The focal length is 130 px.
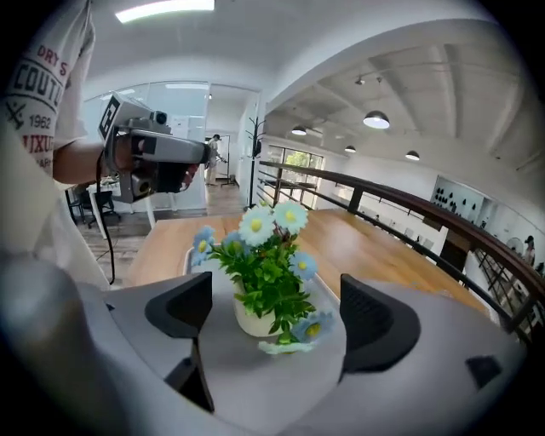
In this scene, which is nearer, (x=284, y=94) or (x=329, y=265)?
(x=329, y=265)

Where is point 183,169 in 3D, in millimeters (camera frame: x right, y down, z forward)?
(-121, -61, 147)

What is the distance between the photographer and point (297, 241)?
41.5cm

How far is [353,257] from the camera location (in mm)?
357

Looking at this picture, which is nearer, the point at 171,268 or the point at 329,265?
the point at 171,268

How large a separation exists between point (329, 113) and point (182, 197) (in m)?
5.462

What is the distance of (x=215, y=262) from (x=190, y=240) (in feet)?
0.430

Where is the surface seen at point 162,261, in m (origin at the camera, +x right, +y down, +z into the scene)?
(-0.266, 0.111, 0.241)

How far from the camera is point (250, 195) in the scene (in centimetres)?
245.8

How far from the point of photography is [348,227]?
0.553 m

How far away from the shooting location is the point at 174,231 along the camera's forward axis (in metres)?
0.356

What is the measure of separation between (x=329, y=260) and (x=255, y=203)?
2.383m

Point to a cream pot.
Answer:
[252,318]

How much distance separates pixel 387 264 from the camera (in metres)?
0.327

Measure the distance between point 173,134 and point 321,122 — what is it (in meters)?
5.336

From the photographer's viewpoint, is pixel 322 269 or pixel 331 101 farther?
pixel 331 101

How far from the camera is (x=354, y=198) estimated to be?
0.833 m

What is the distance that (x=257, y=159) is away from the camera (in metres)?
2.214
